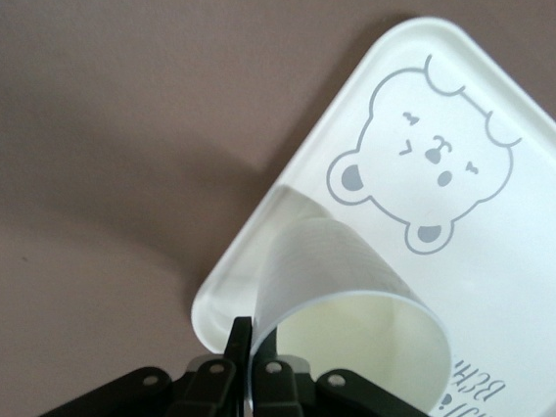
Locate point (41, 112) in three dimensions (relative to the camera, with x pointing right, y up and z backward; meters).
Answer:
(-0.116, 0.047, -0.185)

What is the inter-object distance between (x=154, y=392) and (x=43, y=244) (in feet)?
0.459

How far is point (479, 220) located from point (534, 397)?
17.0cm

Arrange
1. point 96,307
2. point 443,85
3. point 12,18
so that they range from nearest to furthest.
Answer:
1. point 12,18
2. point 443,85
3. point 96,307

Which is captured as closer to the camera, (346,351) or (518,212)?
(346,351)

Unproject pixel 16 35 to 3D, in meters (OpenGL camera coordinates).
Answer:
(-0.120, 0.079, -0.173)

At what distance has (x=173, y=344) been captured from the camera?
0.779 ft

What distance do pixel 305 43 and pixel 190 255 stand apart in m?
0.131

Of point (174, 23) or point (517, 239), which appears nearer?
point (174, 23)

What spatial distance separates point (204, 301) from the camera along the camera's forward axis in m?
0.220

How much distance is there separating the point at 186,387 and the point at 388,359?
9.2 cm

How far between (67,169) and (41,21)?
0.229 feet

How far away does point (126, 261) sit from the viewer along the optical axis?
0.216 m

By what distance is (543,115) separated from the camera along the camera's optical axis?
210 millimetres

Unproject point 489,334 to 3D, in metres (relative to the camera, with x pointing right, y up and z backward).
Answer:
(0.149, -0.089, -0.265)

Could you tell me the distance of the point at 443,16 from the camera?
0.194 meters

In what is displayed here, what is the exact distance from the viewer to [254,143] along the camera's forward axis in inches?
8.00

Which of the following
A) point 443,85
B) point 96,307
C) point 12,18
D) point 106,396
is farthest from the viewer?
point 96,307

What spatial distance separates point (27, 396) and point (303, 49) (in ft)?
0.874

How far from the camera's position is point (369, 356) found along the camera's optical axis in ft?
0.573

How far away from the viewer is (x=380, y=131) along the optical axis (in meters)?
0.206

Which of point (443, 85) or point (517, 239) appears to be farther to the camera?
point (517, 239)

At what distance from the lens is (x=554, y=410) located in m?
0.296
